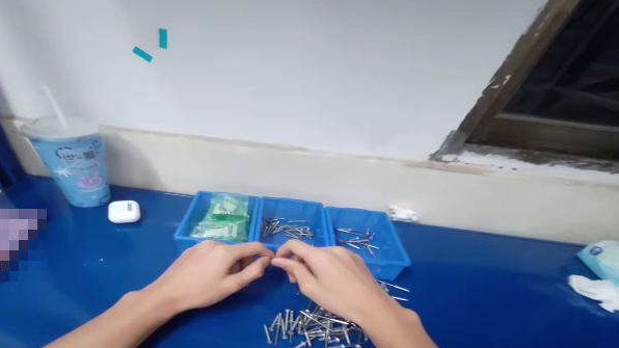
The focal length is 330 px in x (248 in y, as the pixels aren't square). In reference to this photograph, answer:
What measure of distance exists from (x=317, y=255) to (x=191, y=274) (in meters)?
0.126

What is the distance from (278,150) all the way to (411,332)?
0.375 meters

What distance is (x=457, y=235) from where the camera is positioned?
589mm

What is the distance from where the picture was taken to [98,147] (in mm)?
434

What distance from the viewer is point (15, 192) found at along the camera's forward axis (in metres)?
0.508

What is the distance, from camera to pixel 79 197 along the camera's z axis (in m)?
0.441

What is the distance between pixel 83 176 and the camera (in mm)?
429

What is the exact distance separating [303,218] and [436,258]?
25.7 cm

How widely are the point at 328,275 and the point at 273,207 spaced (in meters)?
0.224

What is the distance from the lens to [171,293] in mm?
267

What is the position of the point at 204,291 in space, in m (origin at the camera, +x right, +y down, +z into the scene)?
(-0.099, 0.146, 0.279)

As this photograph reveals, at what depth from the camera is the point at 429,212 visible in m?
0.601

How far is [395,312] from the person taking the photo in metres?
0.290

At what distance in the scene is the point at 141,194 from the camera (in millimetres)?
565

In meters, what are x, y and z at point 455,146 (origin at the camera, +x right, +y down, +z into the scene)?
(0.211, -0.046, 0.553)

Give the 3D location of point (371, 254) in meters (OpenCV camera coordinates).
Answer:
(0.089, 0.150, 0.458)
